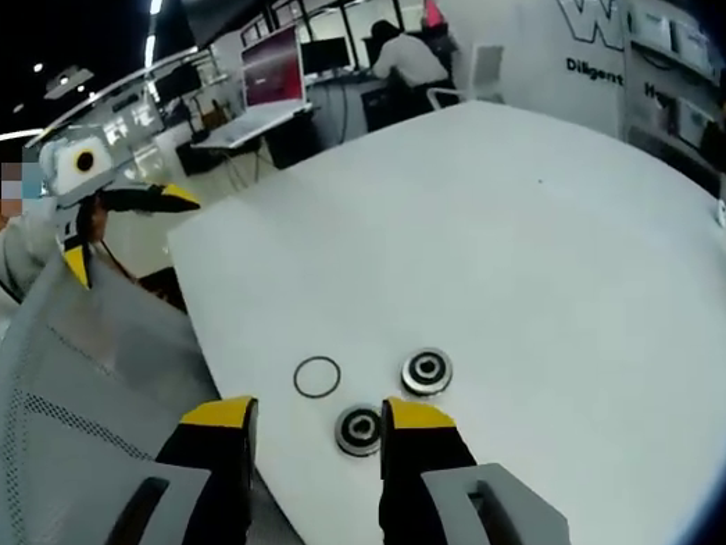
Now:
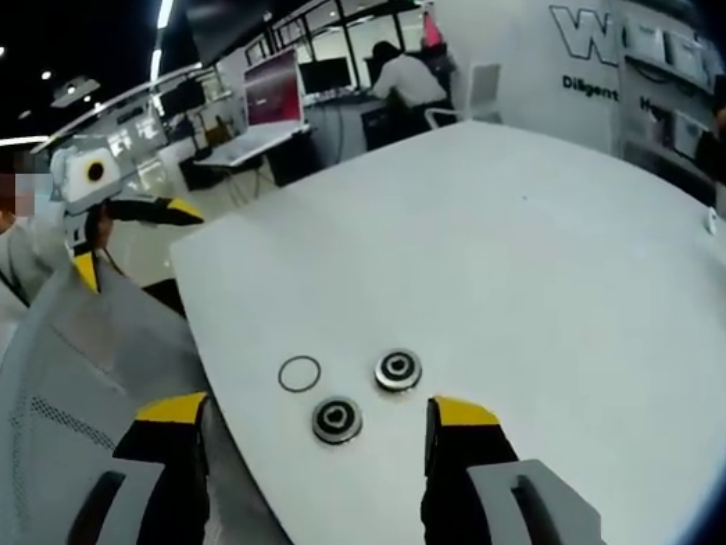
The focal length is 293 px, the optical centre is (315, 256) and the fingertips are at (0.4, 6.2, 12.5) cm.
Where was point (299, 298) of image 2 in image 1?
[310, 290]
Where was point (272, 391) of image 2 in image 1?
[288, 396]
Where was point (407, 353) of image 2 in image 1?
[437, 353]
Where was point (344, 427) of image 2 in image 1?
[372, 439]
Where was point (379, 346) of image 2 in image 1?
[403, 346]
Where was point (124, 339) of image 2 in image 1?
[120, 336]
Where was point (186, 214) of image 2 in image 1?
[182, 200]
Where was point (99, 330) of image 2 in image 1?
[93, 326]
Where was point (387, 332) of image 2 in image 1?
[404, 329]
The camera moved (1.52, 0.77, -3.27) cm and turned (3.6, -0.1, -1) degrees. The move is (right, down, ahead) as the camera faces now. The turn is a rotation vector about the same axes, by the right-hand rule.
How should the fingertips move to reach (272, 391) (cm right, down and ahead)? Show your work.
Same point in image 1: (288, 396)
Lens distortion: small
Corrected for the turn = (288, 396) rotated by (-3.6, 0.1, 1) degrees = (285, 419)
Parallax in y = 419 − 391 = 28 px
Pixels from centre = 419 − 256 = 163 px
Depth = (focal length × move down − pixels from centre × move ahead) / parallax = (293 × 0.77 − 163 × (-3.27)) / 28 = (225.61 − (-533.01)) / 28 = 758.62 / 28 = 27.1 cm
Right of the camera ≈ -4.3 cm
Down from the camera ≈ 13.6 cm
From the fingertips = (right, down, depth) − fingertips = (-4.3, 13.6, 27.1) − (0.4, 6.2, 12.5) = (-4.7, 7.4, 14.6) cm
Is that point where the fingertips would close? no
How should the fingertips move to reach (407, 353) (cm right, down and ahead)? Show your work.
Same point in image 1: (437, 353)
Lens distortion: too large to triangulate
Estimated depth ≈ 24.5 cm
Right of the camera ≈ 8.3 cm
Down from the camera ≈ 8.8 cm
From the fingertips = (right, down, depth) − fingertips = (8.3, 8.8, 24.5) − (0.4, 6.2, 12.5) = (7.9, 2.6, 12.0) cm
Is that point where the fingertips would close? no
